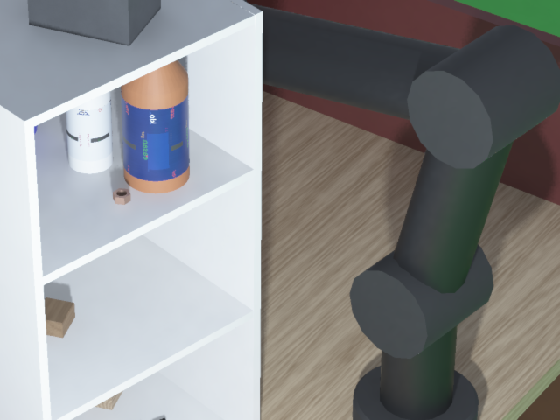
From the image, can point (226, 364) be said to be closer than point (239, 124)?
No

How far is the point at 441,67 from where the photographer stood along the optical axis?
7.722ft

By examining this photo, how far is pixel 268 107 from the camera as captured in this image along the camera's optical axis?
3232mm

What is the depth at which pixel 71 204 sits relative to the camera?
94.32 inches

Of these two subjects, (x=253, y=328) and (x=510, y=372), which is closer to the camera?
(x=253, y=328)

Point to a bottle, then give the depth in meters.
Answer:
(157, 129), 2.367 meters

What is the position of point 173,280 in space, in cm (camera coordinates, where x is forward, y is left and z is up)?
(259.8, 11.5, -7.6)

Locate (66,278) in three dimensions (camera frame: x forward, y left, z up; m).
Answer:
(2.598, 0.232, -0.075)

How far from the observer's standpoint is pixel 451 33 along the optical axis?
3.019 metres

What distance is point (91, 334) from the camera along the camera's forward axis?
2520 millimetres

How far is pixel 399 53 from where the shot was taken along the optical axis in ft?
8.015

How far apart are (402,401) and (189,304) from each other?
0.270 meters

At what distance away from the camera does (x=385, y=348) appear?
8.506 ft

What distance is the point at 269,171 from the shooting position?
122.40 inches

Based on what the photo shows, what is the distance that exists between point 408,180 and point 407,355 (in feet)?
1.828

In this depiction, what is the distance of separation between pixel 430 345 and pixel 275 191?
53.5 centimetres

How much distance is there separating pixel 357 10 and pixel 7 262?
2.989ft

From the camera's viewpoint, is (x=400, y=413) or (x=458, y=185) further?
(x=400, y=413)
